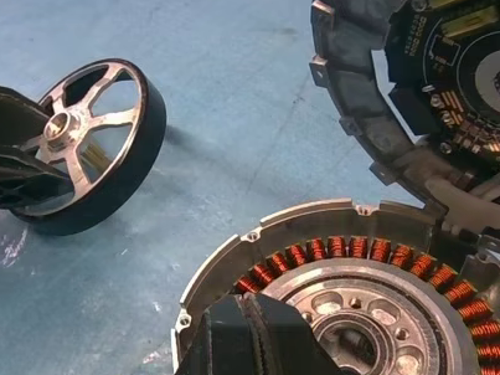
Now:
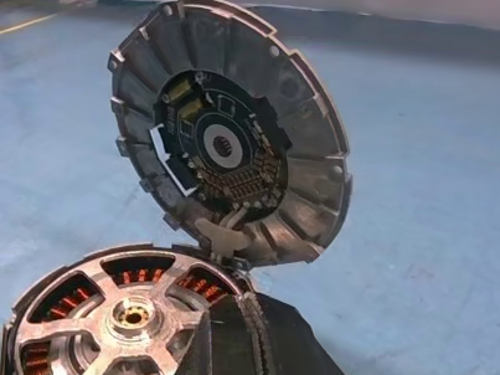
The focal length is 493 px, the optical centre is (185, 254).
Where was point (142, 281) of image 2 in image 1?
[339, 255]
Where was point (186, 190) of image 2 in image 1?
[417, 136]
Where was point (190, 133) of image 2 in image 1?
[450, 58]
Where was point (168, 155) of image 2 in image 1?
[392, 85]
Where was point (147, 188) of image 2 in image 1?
[351, 130]
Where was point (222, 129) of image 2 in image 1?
out of view
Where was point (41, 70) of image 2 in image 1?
out of view
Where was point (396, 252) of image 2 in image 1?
out of view
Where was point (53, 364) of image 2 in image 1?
out of view
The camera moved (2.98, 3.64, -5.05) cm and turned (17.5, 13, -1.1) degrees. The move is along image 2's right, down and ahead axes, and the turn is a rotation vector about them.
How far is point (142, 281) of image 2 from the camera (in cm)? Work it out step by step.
Match in image 1: (339, 255)
Lens distortion: small
With the camera's turn undone = (339, 255) rotated by (-17.5, -13, 1.1) degrees = (225, 410)
Disparity in y = 410 - 281 = 129 px
Pixels from centre = 410 - 254 = 156 px
Depth = (focal length × move down - pixels from centre × move ahead) / disparity = (493 × 3.64 - 156 × (-5.05)) / 129 = (1794.52 - (-787.8)) / 129 = 2582.32 / 129 = 20.0 cm
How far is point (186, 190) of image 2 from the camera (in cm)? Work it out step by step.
Match in image 1: (417, 136)
Lens distortion: small
With the camera's turn undone = (417, 136) rotated by (-17.5, -13, 1.1) degrees = (288, 295)
Disparity in y = 295 - 190 = 105 px
Pixels from centre = 295 - 254 = 41 px
Depth = (focal length × move down - pixels from centre × move ahead) / disparity = (493 × 3.64 - 41 × (-5.05)) / 105 = (1794.52 - (-207.05)) / 105 = 2001.57 / 105 = 19.1 cm
